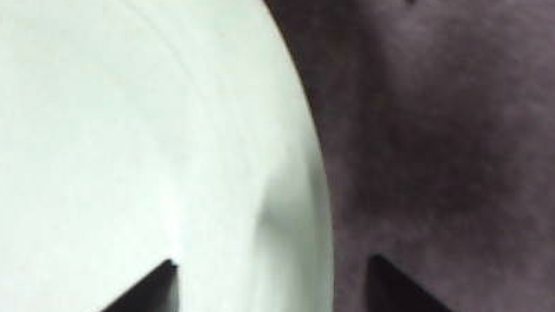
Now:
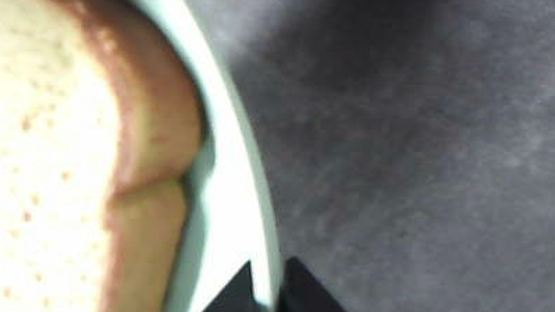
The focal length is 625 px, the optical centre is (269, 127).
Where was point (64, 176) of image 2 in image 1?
out of view
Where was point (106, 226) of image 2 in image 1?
out of view
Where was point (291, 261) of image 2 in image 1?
on the gripper
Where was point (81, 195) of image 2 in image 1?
out of view
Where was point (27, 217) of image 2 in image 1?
out of view
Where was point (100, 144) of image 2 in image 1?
out of view
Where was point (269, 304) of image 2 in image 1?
moved
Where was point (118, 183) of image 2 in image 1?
out of view
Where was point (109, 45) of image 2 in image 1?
out of view
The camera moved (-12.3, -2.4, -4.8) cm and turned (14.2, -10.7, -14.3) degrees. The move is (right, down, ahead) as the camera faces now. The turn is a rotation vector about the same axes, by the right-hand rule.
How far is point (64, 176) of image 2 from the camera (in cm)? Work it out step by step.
Same point in image 1: out of view, so can't triangulate
Depth by eye ~ 14.2 cm
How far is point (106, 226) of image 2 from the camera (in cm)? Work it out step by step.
Same point in image 1: out of view, so can't triangulate
Depth by eye ~ 13.5 cm
